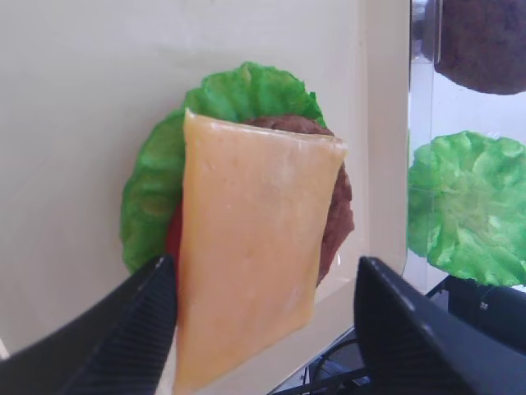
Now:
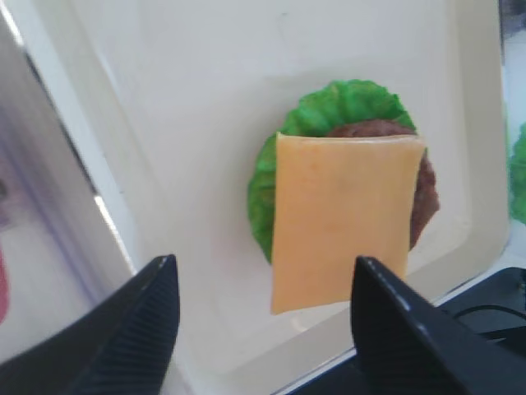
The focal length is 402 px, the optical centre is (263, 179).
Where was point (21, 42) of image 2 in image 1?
out of view
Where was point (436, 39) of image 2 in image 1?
[347, 45]
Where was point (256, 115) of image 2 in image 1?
[141, 96]
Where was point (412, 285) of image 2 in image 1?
[313, 319]
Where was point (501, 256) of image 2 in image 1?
hidden
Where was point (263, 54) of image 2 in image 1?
[154, 15]
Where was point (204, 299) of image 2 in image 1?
hidden
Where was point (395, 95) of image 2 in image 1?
[312, 94]
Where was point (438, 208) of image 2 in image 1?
[353, 228]
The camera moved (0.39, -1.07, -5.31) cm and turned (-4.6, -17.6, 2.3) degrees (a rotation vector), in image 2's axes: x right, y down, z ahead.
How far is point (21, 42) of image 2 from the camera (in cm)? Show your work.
Match in image 1: out of view, so can't triangulate
Depth by eye: about 16.9 cm
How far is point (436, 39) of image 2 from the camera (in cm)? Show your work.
Match in image 1: (347, 45)
Lens distortion: small
Corrected for the turn = (347, 45) rotated by (4.6, 17.6, -2.3) degrees = (488, -18)
Parallax in y = -18 - 39 = -57 px
Pixels from centre = -18 - 179 = -197 px
Depth = (focal length * move down - pixels from centre * move ahead) / parallax = (402 * (-1.07) - (-197) * (-5.31)) / (-57) = (-430.14 - 1046.07) / (-57) = -1476.21 / (-57) = 25.9 cm
